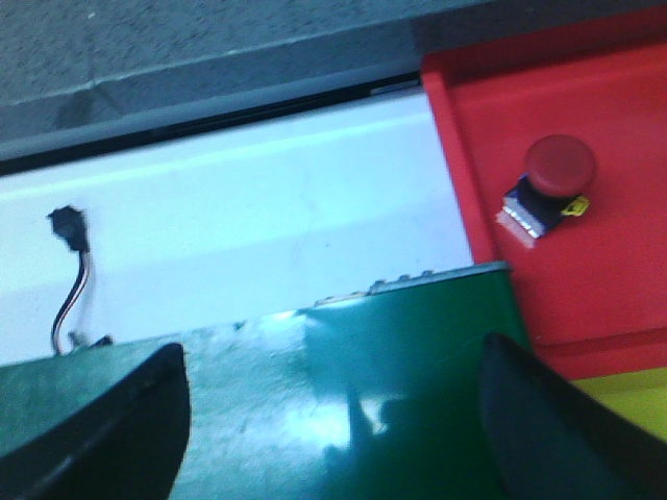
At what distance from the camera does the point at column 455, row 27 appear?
33.2 centimeters

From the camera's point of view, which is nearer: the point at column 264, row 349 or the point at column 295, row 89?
the point at column 264, row 349

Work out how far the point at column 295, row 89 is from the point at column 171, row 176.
12.3 centimeters

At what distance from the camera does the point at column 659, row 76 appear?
37.8 centimeters

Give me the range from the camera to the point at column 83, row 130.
40.9 centimeters

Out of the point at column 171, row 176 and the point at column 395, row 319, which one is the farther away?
the point at column 171, row 176

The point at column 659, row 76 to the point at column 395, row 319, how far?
27.9 centimeters

